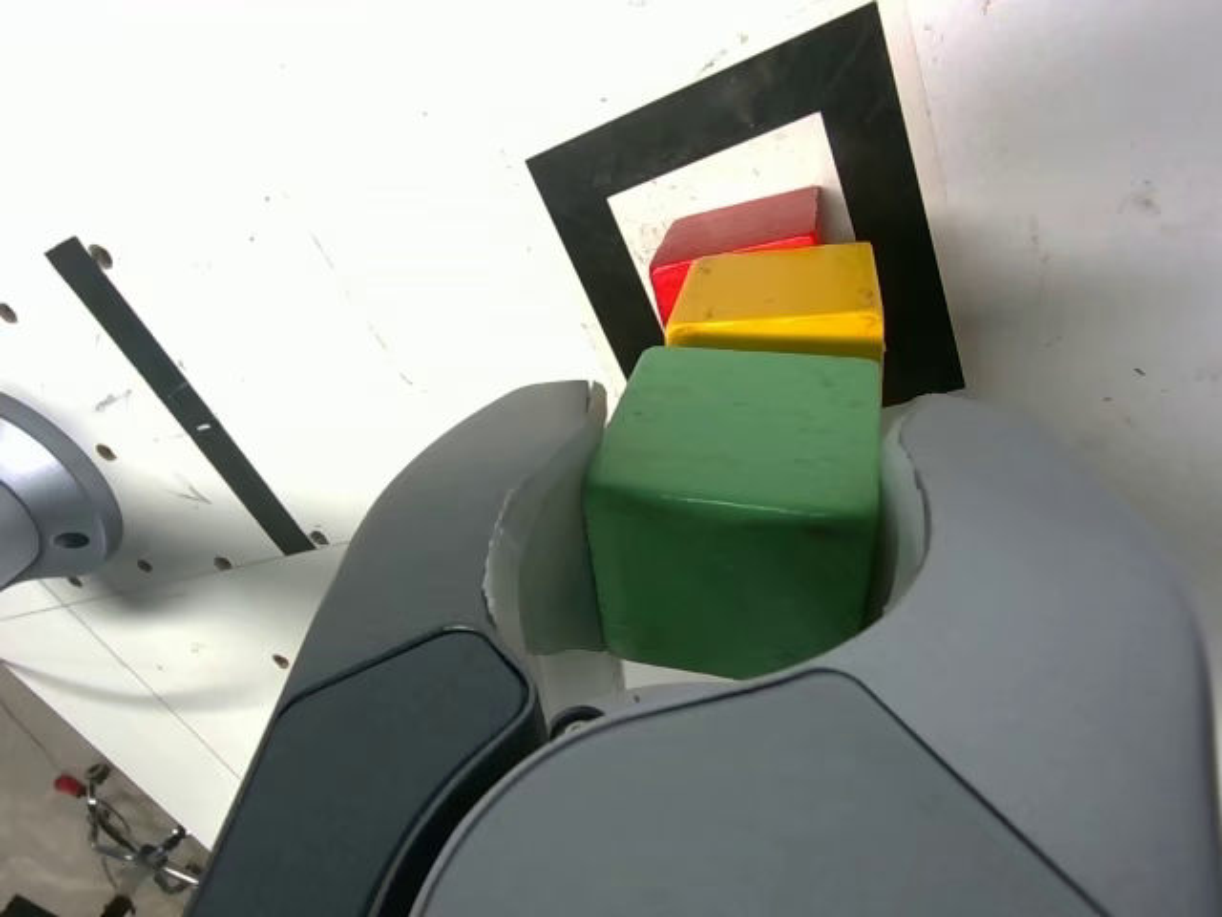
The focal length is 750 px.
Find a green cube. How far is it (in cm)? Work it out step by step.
Position in the image: (732, 482)
Edges: (584, 505), (875, 522)
Size in the image = √((875 - 584)² + (522 - 505)²) = 291 px
Physical size ≈ 3.8 cm
Distance from the camera = focal length × physical size / size in the image = 750 × 3.8 / 291 = 9.8 cm
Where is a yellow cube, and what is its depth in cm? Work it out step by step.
Position in the image: (804, 300)
Edges: (683, 288), (881, 302)
Size in the image = √((881 - 683)² + (302 - 288)²) = 198 px
Physical size ≈ 4.0 cm
Distance from the camera = focal length × physical size / size in the image = 750 × 4.0 / 198 = 15.2 cm
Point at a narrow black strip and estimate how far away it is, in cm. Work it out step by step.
Position in the image: (69, 258)
Edges: (59, 245), (300, 552)
Size in the image = √((300 - 59)² + (552 - 245)²) = 390 px
Physical size ≈ 14.9 cm
Distance from the camera = focal length × physical size / size in the image = 750 × 14.9 / 390 = 28.7 cm
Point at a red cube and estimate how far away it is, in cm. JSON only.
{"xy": [783, 220], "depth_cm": 18.0}
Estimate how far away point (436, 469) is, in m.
0.096
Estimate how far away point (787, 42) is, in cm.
18.1
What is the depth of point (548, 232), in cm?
22.2
